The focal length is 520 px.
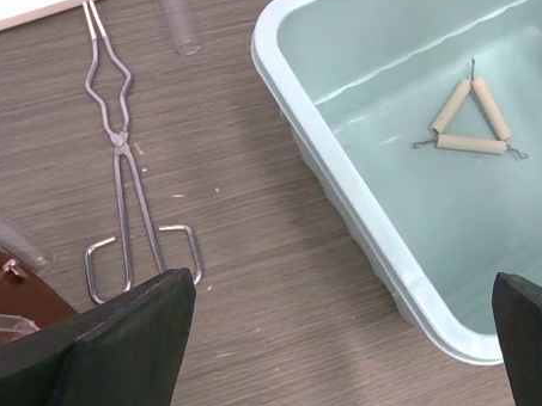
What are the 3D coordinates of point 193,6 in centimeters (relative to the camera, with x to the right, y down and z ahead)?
(-6.2, -16.2, 44.4)

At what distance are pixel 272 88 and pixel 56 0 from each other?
25.6cm

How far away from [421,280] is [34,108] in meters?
0.33

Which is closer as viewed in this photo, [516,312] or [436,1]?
[516,312]

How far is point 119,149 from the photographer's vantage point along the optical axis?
1.334 feet

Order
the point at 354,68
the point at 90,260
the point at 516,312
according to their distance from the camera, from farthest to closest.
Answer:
the point at 90,260 → the point at 354,68 → the point at 516,312

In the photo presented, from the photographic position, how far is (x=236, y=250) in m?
0.38

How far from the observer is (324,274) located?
0.37m

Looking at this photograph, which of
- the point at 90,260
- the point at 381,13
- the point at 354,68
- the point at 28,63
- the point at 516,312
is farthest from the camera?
the point at 28,63

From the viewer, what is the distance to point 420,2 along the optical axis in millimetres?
322

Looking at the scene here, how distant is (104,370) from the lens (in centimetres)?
10.1

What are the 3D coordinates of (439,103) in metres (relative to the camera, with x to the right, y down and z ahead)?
(0.138, -0.082, 0.408)

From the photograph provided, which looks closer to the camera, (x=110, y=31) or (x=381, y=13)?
(x=381, y=13)

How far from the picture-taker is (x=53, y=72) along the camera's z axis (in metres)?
0.43

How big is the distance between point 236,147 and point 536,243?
242mm

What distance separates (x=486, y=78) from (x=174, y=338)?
14.53 inches

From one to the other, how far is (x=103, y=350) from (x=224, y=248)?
0.927 ft

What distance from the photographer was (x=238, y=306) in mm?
370

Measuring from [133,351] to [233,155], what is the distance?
29.8 cm

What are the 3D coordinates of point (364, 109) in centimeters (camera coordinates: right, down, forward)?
(7.4, -7.4, 40.1)

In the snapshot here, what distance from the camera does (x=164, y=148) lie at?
407 millimetres

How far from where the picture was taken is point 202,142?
40.7cm
